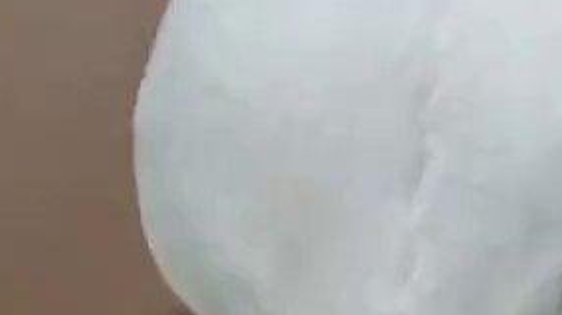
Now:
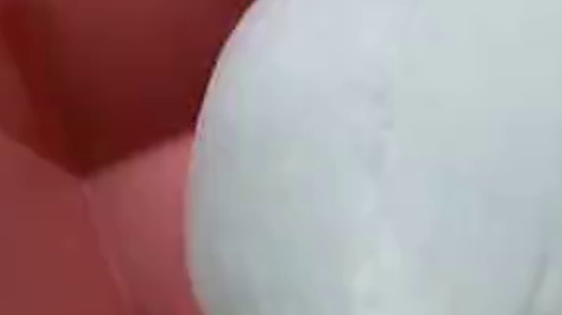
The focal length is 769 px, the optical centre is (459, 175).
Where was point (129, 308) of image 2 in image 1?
out of view
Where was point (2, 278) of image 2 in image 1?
out of view
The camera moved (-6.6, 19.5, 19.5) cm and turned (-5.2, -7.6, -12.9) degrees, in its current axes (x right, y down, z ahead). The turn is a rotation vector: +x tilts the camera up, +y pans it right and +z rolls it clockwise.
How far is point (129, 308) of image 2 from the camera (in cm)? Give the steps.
Match in image 1: out of view, so can't triangulate
Depth by eye ≈ 26.0 cm
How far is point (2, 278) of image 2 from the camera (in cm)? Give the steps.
Match in image 1: out of view, so can't triangulate
Depth by eye ≈ 21.5 cm
